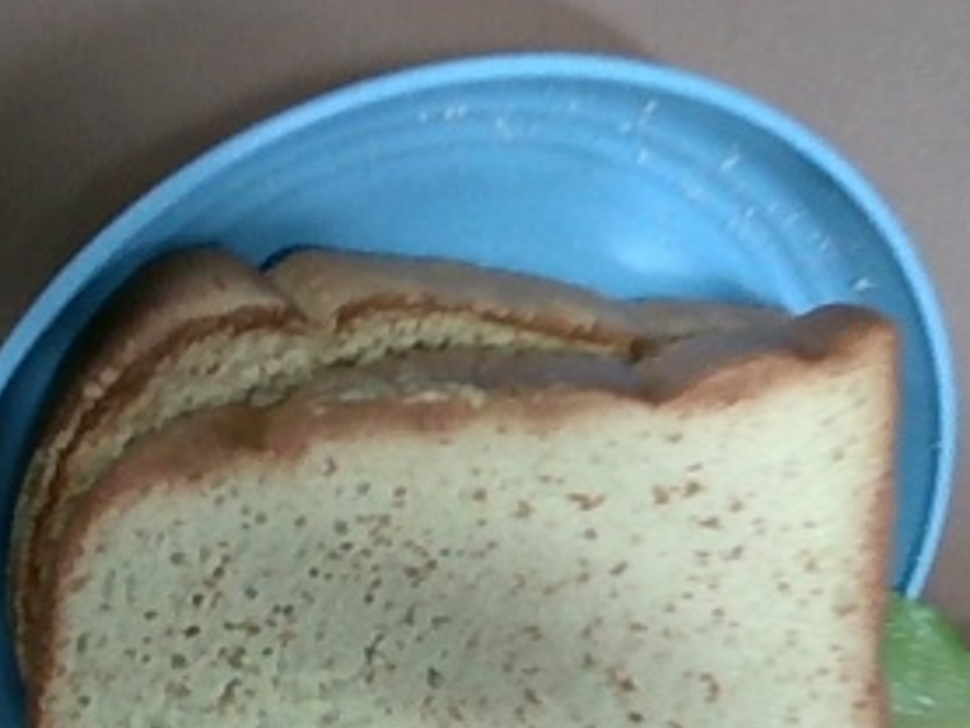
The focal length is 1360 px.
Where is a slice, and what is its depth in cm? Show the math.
Location: (463, 666)
Opposite edges: (34, 714), (877, 621)
Size in the image = sqrt((877 - 34)^2 + (714 - 621)^2) = 848 px
Real size ≈ 12.3 cm
Distance = focal length * real size / size in the image = 1360 * 12.3 / 848 = 19.7 cm
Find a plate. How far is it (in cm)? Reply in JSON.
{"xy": [625, 176], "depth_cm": 23.9}
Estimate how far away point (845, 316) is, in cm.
19.4
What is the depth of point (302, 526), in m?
0.18
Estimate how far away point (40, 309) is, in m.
0.20
